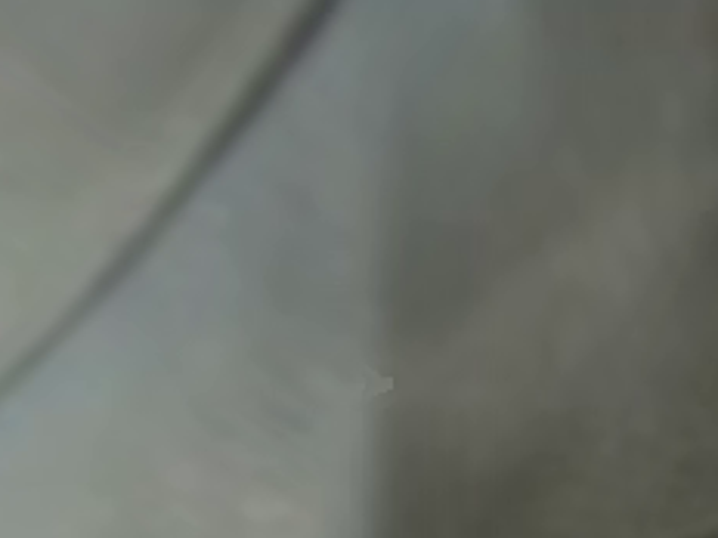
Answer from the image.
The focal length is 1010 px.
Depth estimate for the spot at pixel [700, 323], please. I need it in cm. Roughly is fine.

~11 centimeters

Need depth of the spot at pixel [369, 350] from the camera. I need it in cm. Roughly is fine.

~13 centimeters

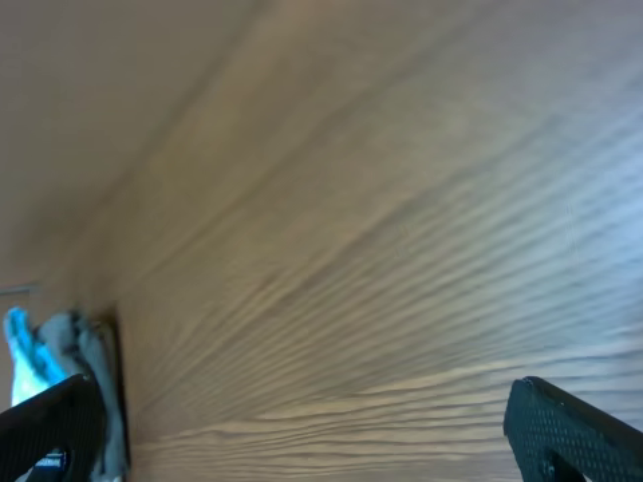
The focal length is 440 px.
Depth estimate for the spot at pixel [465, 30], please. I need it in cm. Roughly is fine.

~29 centimeters

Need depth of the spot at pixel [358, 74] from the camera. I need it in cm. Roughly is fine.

~35 centimeters

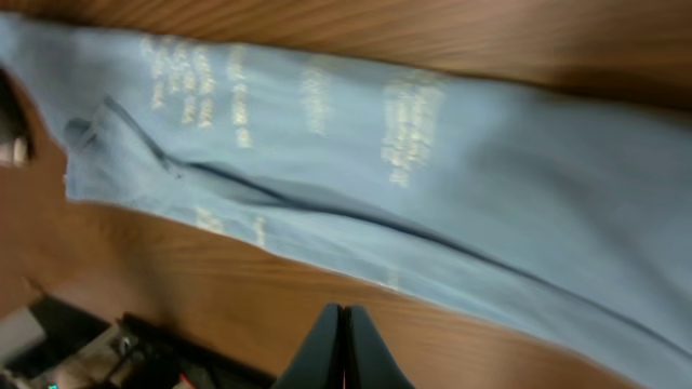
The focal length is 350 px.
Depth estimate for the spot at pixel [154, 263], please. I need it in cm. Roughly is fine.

~48 centimeters

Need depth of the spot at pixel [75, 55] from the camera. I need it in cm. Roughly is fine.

~32 centimeters

